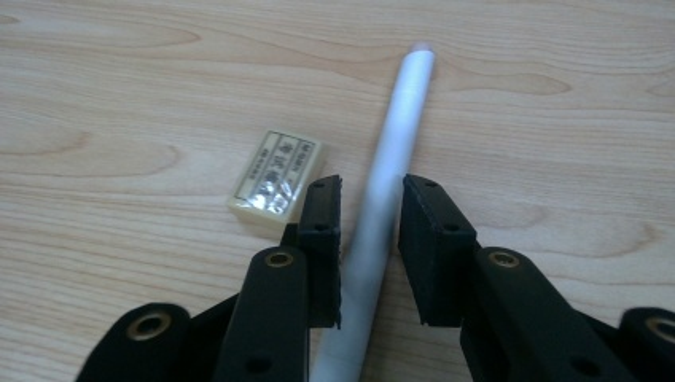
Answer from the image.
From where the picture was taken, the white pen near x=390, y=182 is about 3.9 inches away.
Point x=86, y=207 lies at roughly 5.0 inches from the camera.
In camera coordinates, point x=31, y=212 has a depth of 5.0 inches.
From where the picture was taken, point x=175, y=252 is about 4.6 inches away.
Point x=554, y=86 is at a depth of 5.5 inches.
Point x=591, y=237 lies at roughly 4.4 inches from the camera.
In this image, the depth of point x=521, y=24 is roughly 6.1 inches.
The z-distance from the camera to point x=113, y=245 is 4.7 inches.
